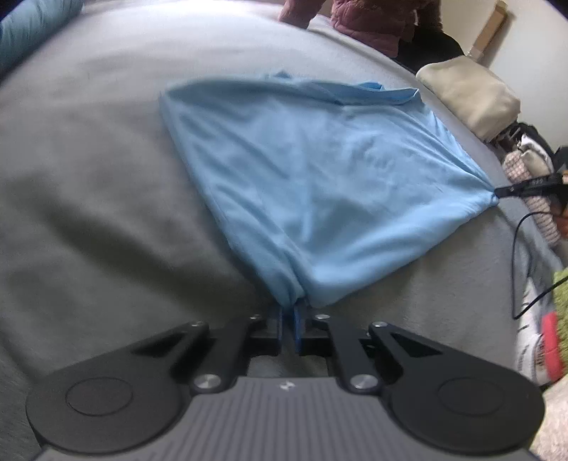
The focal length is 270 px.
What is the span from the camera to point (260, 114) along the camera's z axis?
0.25m

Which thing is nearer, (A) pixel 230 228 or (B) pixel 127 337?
(B) pixel 127 337

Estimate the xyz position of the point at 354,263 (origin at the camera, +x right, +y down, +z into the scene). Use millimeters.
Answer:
(52, 13, 193)

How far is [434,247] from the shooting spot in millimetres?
251

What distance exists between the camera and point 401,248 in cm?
21.6

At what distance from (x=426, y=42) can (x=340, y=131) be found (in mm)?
987

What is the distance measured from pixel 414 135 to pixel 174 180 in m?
0.35

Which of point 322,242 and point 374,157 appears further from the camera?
point 374,157

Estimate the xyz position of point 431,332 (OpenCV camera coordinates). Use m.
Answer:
(0.132, 0.078, 0.203)

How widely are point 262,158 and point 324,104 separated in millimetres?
151

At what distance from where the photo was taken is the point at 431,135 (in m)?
0.37

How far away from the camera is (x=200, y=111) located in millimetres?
228

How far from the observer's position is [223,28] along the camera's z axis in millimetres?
403

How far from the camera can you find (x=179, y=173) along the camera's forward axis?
0.619 ft

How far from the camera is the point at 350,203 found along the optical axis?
0.22 m

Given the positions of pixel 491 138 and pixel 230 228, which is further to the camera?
pixel 491 138

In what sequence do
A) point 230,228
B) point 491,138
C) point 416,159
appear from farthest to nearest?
point 491,138 > point 416,159 > point 230,228

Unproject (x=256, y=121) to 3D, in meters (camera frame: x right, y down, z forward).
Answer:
(-0.030, -0.127, 0.244)

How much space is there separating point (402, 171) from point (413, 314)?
17.1 centimetres

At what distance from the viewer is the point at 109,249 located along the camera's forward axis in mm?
146

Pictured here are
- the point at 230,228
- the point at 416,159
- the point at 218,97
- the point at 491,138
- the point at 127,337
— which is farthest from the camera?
the point at 491,138

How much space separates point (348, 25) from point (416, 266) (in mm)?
1034

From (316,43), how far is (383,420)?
2.303ft
